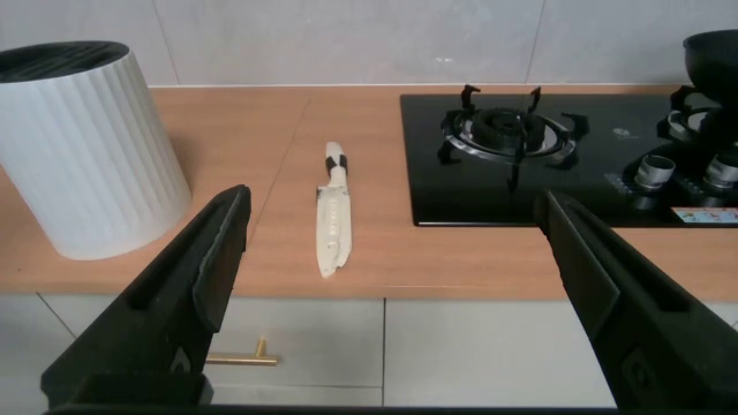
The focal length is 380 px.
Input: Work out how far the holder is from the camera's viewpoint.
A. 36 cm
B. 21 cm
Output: A
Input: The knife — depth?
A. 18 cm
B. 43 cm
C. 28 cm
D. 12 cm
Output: B
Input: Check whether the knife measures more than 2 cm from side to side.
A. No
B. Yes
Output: B
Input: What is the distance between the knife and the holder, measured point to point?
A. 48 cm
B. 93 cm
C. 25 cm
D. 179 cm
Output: C
